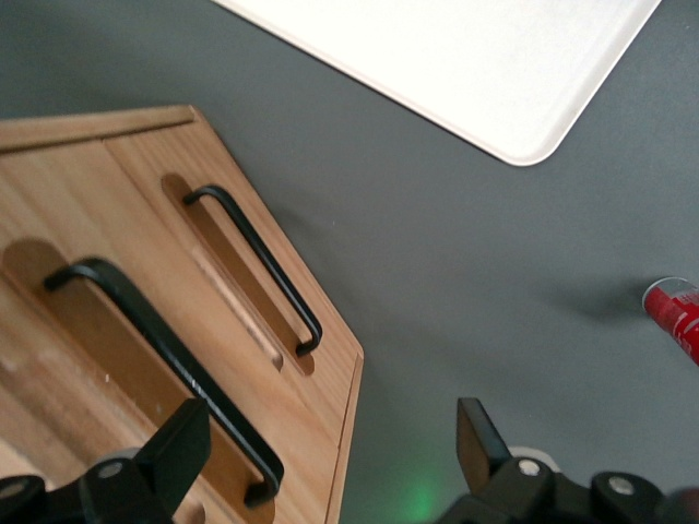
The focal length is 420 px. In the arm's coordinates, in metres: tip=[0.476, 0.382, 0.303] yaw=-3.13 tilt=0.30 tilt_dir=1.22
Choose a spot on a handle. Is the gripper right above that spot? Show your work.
Handle: pixel (95, 270)
Spot straight below the gripper: (378, 193)
Offset right in the picture ~ -0.115 m
Offset up in the picture ~ 0.033 m, ignoring height (the point only appears below the landing spot because of the viewpoint)
Picture right, in the arm's axes = (cos(yaw), sin(yaw)) = (cos(-3.13), sin(-3.13)) = (-1.000, -0.012)
Picture up, in the arm's axes = (-sin(yaw), cos(yaw)) = (0.012, -1.000)
Move = offset right * picture right + offset up * picture up = -0.115 * (-1.000, -0.012) + 0.033 * (0.012, -1.000) = (0.115, -0.032) m
New position = tip + move = (0.476, 0.382) + (0.115, -0.032) = (0.591, 0.350) m
Length of the move = sqrt(0.115**2 + (-0.032)**2) = 0.119 m
Lined up (within 0.02 m)? 0.119 >= 0.02, so no
